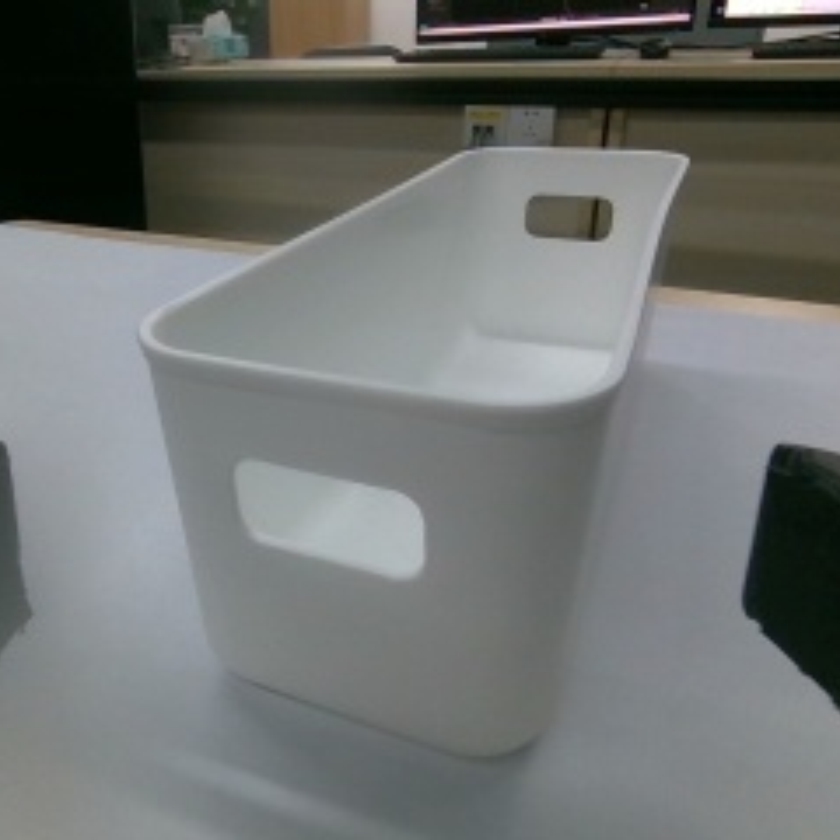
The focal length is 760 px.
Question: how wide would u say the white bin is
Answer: 0.087m.

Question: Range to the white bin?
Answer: 0.142m.

